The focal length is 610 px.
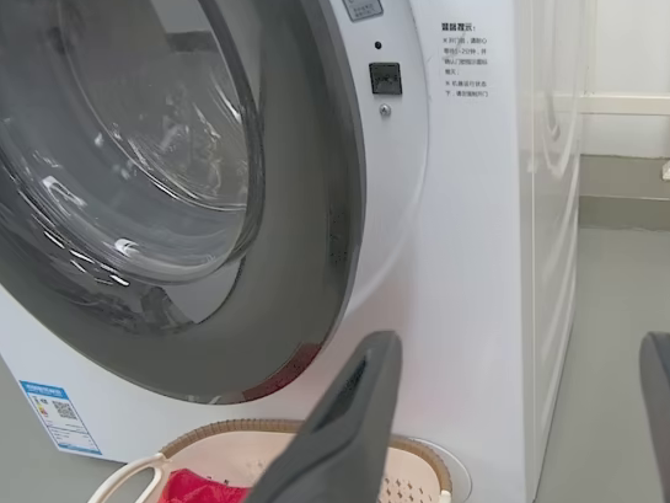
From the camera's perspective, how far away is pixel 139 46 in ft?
1.816

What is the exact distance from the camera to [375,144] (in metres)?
0.470

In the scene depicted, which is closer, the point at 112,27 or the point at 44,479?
the point at 112,27

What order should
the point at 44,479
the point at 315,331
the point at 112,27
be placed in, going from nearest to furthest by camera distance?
the point at 315,331 < the point at 112,27 < the point at 44,479

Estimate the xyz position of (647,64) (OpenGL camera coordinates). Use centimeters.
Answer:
(62.9, 39.3, -116.1)

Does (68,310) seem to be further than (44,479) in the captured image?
No

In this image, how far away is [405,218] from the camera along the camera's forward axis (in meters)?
0.480

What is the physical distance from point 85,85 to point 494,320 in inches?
16.18

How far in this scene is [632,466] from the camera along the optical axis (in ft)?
2.085

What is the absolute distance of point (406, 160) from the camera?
464 millimetres

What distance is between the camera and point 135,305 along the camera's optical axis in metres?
0.590

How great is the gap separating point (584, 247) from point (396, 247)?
78.2 centimetres

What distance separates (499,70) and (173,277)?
1.070 feet

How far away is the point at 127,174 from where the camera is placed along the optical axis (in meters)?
0.627

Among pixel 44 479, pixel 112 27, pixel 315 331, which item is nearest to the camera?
pixel 315 331

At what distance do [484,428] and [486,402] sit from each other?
3.2 cm

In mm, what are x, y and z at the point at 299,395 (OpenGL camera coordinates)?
(-35, -140, -604)

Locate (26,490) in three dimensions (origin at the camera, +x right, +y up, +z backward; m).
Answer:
(-0.373, -0.297, -0.835)

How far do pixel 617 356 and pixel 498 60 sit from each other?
60.1cm

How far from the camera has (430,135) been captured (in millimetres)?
428

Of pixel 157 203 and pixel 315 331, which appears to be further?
pixel 157 203

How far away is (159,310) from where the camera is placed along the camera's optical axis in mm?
578

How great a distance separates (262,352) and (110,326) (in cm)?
17.0
